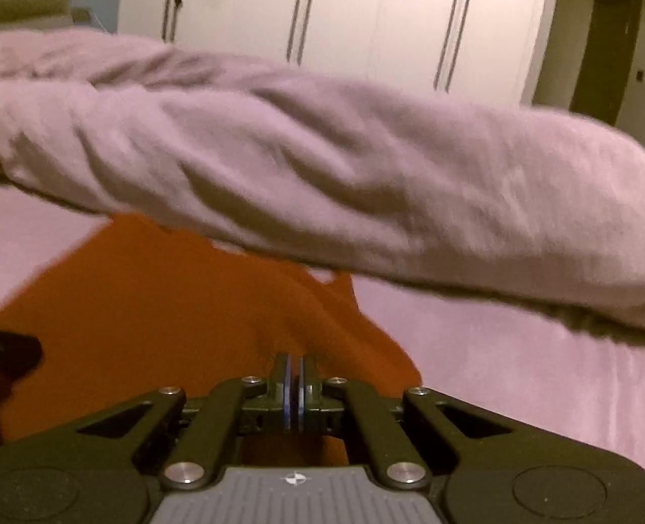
The z-distance from the camera to the surface at (x=332, y=49) is 179 centimetres.
In this image, the depth of the surface at (x=428, y=186) is roughly 31 centimetres.
Measured from the camera, the surface at (x=521, y=112) is 32 centimetres away.
